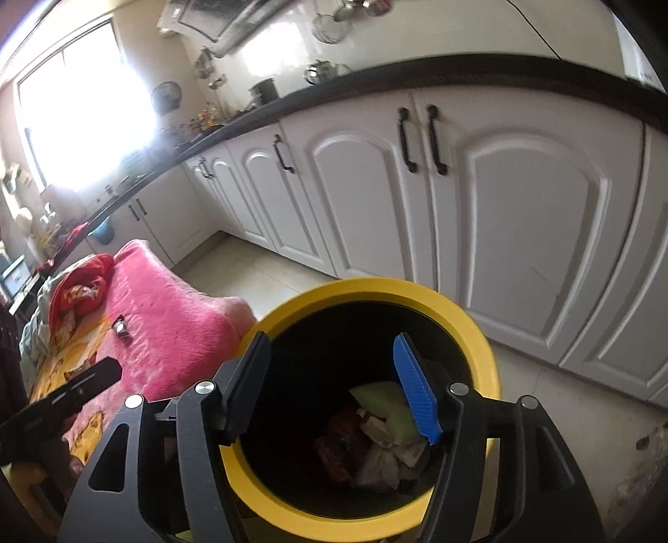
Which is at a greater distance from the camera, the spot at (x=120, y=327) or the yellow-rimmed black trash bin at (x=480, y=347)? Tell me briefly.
The spot at (x=120, y=327), I'd say.
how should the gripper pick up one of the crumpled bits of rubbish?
reach down inside and pinch it gently
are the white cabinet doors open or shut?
shut
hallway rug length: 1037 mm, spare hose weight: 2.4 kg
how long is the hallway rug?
1037 mm
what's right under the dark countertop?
a row of white cabinets is under the dark countertop.
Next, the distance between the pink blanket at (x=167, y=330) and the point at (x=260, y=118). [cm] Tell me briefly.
62.1 centimetres
